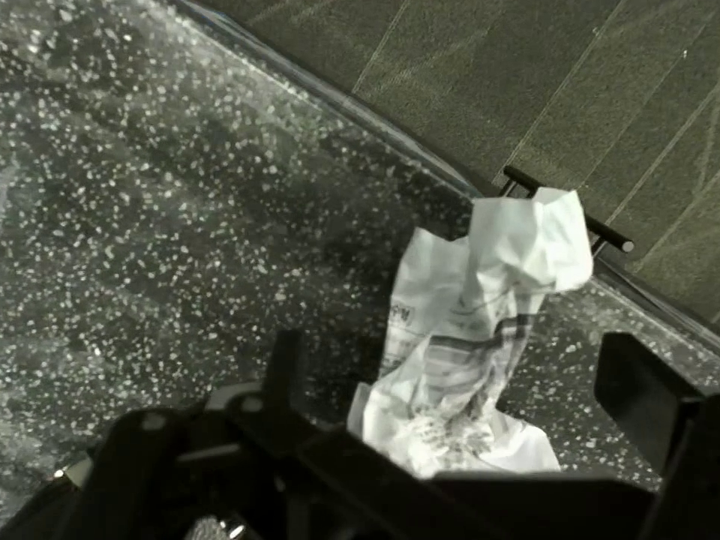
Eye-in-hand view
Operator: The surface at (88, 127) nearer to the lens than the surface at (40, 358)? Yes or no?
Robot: yes
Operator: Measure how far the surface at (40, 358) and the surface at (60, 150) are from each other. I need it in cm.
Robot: 8.1 centimeters
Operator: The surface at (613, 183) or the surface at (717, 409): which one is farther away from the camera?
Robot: the surface at (613, 183)
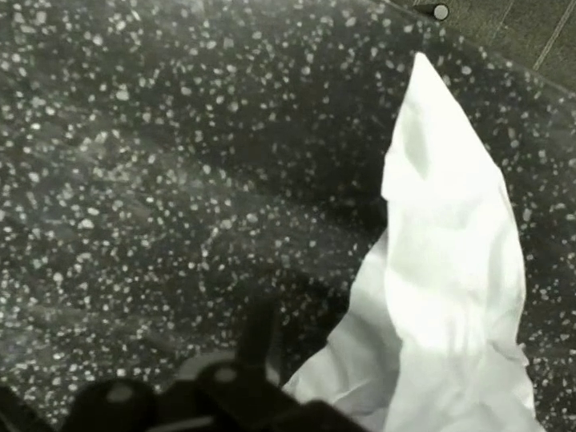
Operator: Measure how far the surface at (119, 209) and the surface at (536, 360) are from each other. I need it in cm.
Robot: 14.3 centimeters
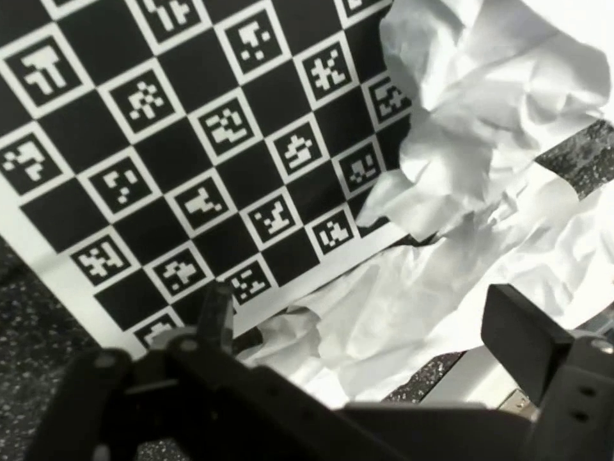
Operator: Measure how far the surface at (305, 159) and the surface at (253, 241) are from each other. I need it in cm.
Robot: 3.9 centimeters
